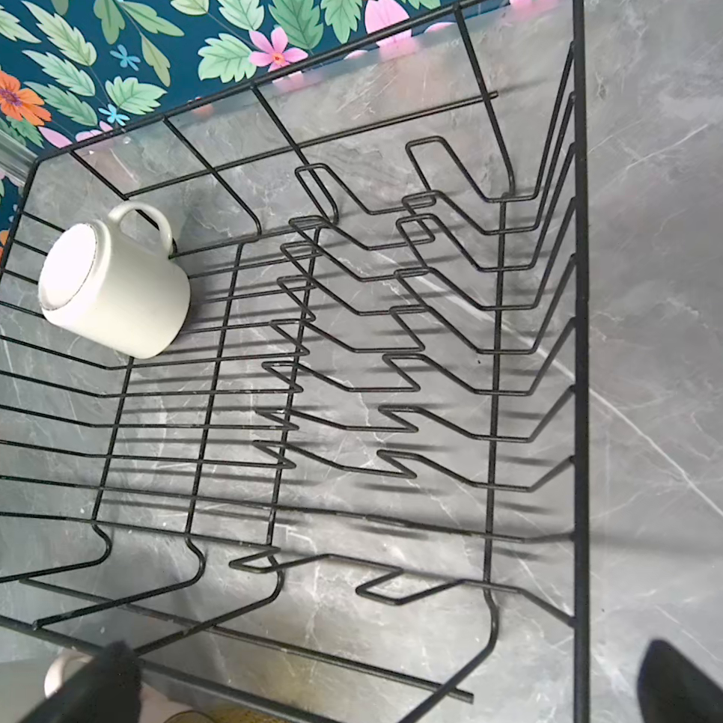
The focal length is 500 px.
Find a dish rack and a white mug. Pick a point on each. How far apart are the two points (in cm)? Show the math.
Dish rack: pixel (297, 501), depth ≈ 35.9 cm
White mug: pixel (112, 287), depth ≈ 37.4 cm
Offset in the image plane ≈ 20.2 cm
Depth offset = 37.4 - 35.9 = 1.5 cm
Distance = √(offset in the image plane² + depth offset²) = √(20.2² + 1.5²) = 20.3 cm
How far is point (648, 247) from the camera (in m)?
0.302
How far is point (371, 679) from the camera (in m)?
0.305
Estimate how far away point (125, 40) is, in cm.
51.0
